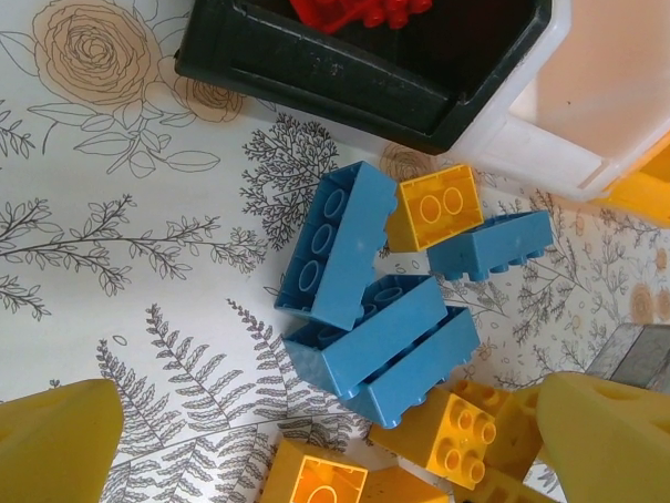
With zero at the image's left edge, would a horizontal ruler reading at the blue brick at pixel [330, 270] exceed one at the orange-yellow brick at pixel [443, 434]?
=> no
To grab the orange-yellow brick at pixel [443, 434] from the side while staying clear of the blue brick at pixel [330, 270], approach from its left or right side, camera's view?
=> right
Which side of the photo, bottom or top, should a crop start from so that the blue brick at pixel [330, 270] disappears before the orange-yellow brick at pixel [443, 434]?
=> top
